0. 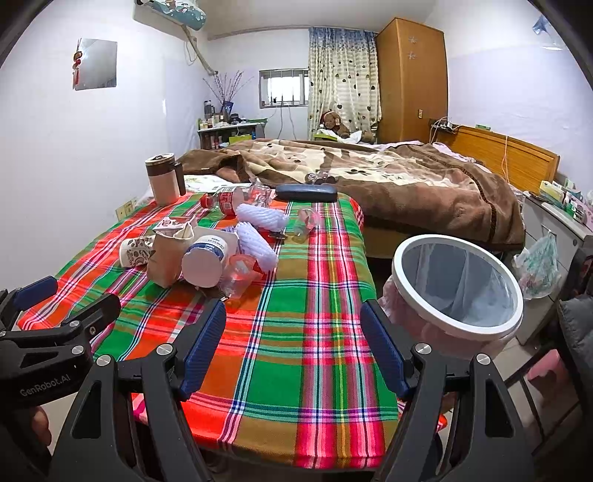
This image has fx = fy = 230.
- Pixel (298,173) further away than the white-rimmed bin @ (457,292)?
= Yep
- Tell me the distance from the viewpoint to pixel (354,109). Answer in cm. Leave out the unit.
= 231.0
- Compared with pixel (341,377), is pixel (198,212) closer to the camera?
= Nope
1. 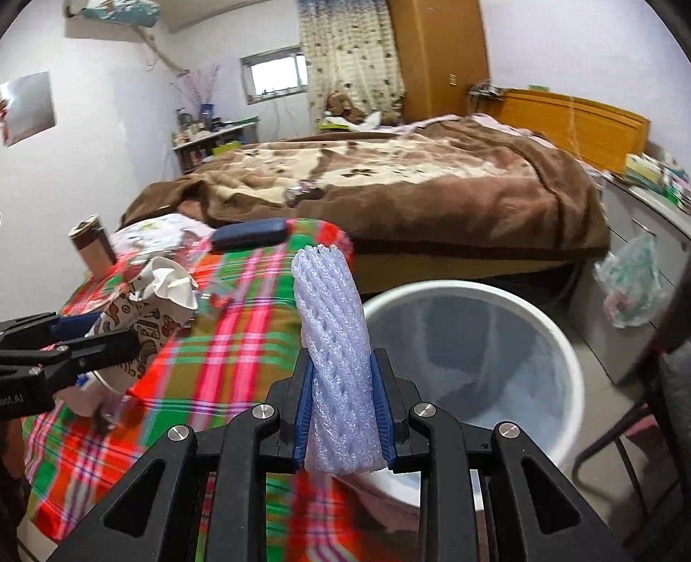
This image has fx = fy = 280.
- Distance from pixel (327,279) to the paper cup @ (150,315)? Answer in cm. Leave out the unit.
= 9.7
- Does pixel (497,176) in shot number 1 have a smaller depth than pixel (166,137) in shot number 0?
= Yep
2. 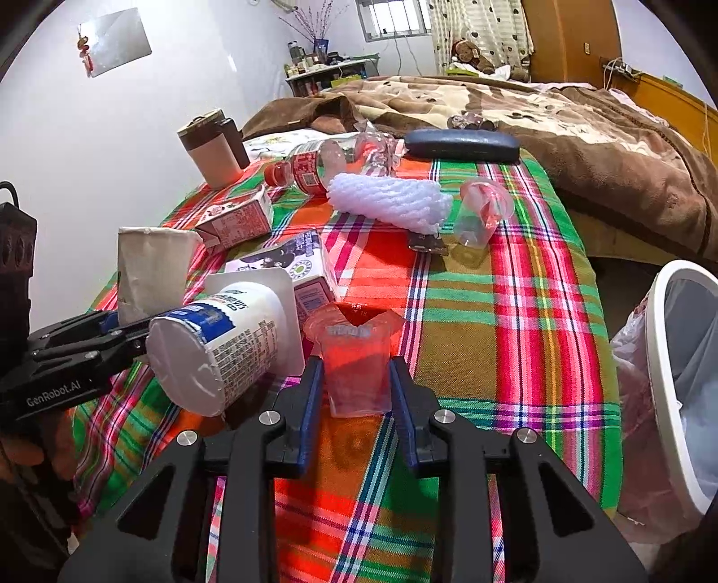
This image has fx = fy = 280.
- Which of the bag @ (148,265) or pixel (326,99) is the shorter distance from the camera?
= bag @ (148,265)
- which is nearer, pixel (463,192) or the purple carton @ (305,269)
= purple carton @ (305,269)
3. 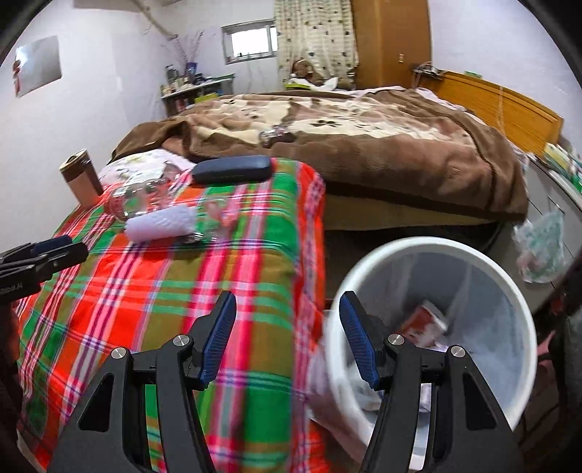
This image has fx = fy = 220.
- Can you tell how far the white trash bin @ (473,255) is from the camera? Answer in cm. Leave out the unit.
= 19.2
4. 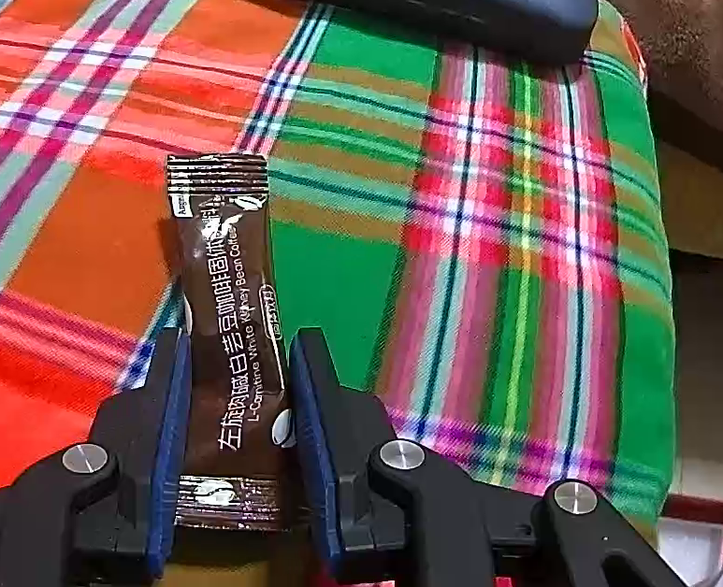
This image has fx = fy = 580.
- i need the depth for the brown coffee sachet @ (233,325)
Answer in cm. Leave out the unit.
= 11.8
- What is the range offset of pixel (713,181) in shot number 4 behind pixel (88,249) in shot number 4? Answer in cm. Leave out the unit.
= 31.4
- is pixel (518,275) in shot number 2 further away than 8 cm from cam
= Yep
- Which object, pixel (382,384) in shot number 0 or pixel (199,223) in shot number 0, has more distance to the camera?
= pixel (199,223) in shot number 0
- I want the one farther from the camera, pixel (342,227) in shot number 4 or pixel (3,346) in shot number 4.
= pixel (342,227) in shot number 4
